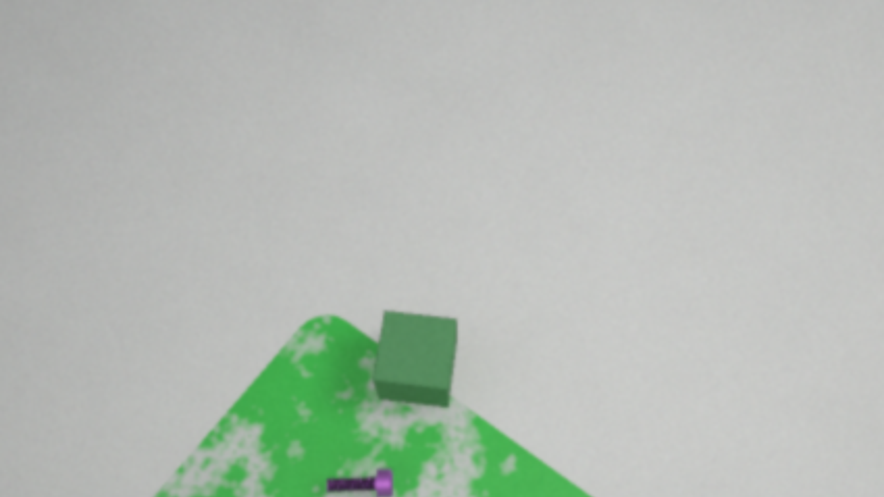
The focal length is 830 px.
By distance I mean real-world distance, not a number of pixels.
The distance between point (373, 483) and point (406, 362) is 4.9 centimeters.
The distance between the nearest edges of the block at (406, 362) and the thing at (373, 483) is 2.9 centimeters.
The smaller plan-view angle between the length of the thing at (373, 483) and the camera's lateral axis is 1°.
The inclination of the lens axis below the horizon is 64°.
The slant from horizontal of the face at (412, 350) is 0°.
